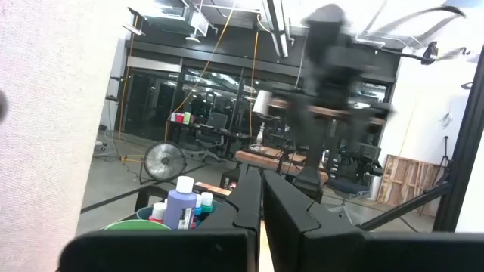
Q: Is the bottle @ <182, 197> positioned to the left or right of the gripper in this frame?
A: left
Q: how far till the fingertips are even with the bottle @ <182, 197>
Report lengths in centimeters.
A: 32.0
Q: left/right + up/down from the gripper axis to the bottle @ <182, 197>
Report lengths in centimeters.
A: 13.3 left and 22.1 down
